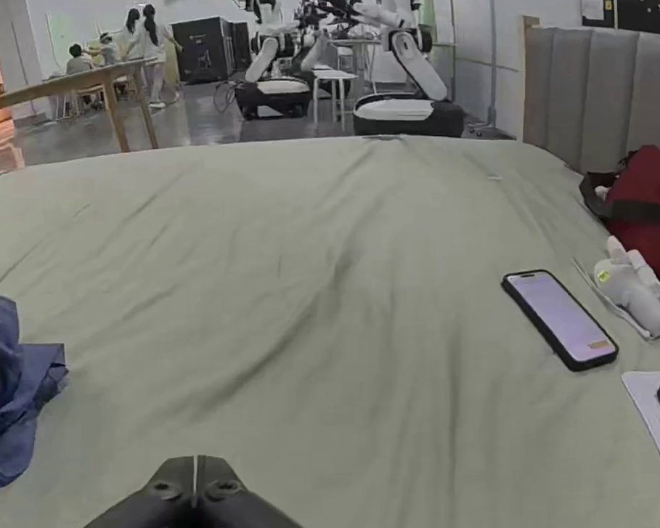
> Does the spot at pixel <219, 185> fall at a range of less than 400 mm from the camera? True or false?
false
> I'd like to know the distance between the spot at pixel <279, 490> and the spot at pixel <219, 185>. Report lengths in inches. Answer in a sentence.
A straight line from the spot at pixel <279, 490> to the spot at pixel <219, 185> would be 26.3 in long.
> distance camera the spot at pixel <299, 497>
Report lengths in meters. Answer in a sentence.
The camera is separated from the spot at pixel <299, 497> by 0.254 m.
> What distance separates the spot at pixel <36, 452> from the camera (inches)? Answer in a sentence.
Seen from the camera, the spot at pixel <36, 452> lies at a depth of 9.6 in.
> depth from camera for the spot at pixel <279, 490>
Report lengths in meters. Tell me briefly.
The spot at pixel <279, 490> sits 0.256 m from the camera.
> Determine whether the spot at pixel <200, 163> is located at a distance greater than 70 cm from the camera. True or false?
true
